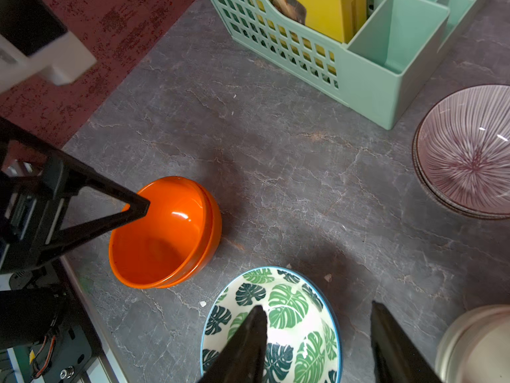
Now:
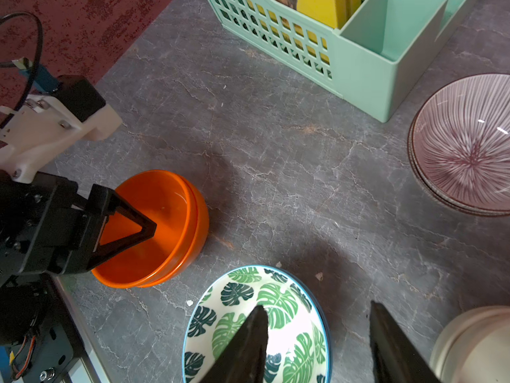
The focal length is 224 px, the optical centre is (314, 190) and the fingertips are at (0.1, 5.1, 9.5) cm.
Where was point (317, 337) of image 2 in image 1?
[328, 335]
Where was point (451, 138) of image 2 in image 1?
[453, 145]
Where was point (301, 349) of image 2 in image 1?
[311, 347]
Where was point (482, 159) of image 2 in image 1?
[484, 164]
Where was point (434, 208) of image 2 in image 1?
[438, 212]
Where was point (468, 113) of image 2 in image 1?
[470, 121]
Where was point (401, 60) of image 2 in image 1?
[405, 72]
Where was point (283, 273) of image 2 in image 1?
[295, 274]
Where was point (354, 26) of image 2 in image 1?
[360, 40]
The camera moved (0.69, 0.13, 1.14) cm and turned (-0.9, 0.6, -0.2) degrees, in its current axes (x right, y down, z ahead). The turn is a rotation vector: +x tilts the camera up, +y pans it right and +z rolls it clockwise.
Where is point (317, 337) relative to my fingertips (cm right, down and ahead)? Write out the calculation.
In image 1: (328, 335)
Lens distortion: small
Without the rotation = (328, 335) rotated by (0.9, -0.6, 0.2) degrees = (325, 330)
Shift in x = 325 - 317 = 8 px, too small to triangulate
Estimated depth ~ 18.4 cm
Right of the camera ~ 0.3 cm
Down from the camera ~ 11.3 cm
Offset = (right, down, depth) - fingertips = (0.3, 11.3, 18.4) - (0.1, 5.1, 9.5) = (0.2, 6.2, 8.9) cm
Would closing now pinch that exact spot? no
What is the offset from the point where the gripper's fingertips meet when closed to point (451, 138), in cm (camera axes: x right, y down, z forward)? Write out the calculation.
In image 1: (453, 145)
Lens distortion: small
Without the rotation = (453, 145) rotated by (0.9, -0.6, 0.2) degrees = (450, 142)
Shift in y = 142 - 138 = 4 px, too small to triangulate
Estimated depth ~ 22.2 cm
Right of the camera ~ 13.6 cm
Down from the camera ~ -4.8 cm
Offset = (right, down, depth) - fingertips = (13.6, -4.8, 22.2) - (0.1, 5.1, 9.5) = (13.5, -9.9, 12.7) cm
Would closing now pinch that exact spot? no
